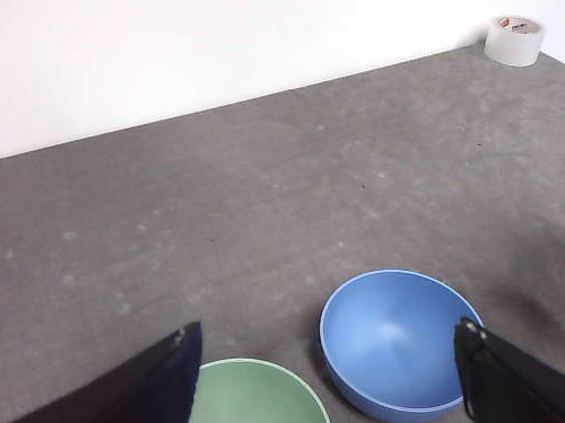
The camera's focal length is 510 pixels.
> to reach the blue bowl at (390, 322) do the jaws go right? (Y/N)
Y
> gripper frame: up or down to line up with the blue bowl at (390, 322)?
down
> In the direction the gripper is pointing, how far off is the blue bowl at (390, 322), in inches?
13.7
